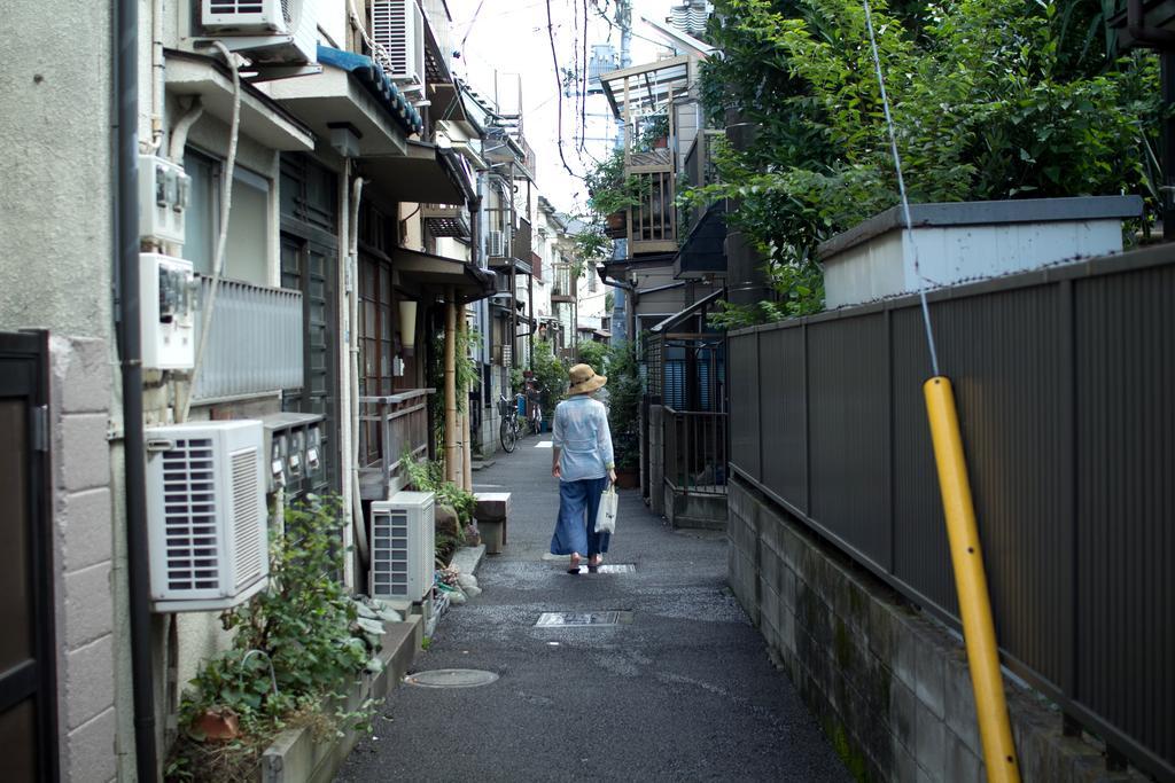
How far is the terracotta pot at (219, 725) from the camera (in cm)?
484.8
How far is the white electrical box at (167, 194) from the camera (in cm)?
440.6
